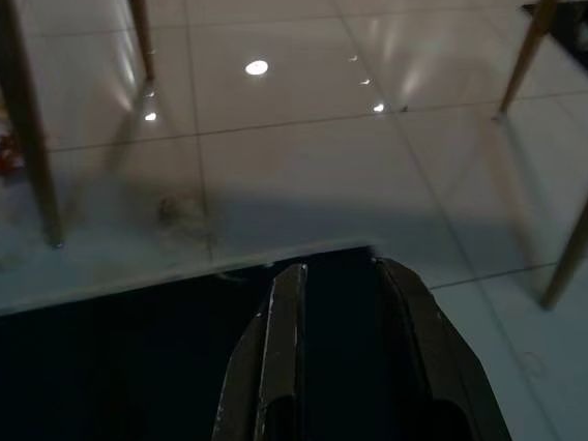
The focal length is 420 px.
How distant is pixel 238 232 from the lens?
0.924 m

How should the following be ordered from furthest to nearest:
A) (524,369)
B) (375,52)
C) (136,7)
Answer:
(375,52), (136,7), (524,369)

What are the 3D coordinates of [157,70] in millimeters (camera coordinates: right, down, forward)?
(-403, -444, 1251)

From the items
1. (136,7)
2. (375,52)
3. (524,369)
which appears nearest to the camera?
(524,369)

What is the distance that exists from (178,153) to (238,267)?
1.197ft

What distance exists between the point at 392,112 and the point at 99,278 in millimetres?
859

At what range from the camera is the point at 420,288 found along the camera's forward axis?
89 mm

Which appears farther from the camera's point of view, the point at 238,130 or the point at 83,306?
the point at 238,130

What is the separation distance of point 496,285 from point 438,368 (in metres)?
0.903

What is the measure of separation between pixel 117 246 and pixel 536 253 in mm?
915

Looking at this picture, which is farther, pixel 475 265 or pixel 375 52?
pixel 375 52

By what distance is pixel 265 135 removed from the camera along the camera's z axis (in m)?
1.105

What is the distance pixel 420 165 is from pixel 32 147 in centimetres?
83.8

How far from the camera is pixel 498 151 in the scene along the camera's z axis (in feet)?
3.629

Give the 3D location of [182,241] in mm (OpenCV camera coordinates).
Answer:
(-237, 45, 906)

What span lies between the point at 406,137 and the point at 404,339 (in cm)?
111.2

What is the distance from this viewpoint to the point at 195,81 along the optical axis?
1229 mm

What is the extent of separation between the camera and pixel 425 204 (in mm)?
987

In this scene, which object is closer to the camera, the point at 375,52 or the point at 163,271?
the point at 163,271

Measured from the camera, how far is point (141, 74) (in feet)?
4.062

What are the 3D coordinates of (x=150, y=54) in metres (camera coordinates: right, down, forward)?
(-0.393, -0.456, 1.155)

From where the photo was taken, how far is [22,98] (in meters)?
0.635

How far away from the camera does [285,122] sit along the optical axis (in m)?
1.138
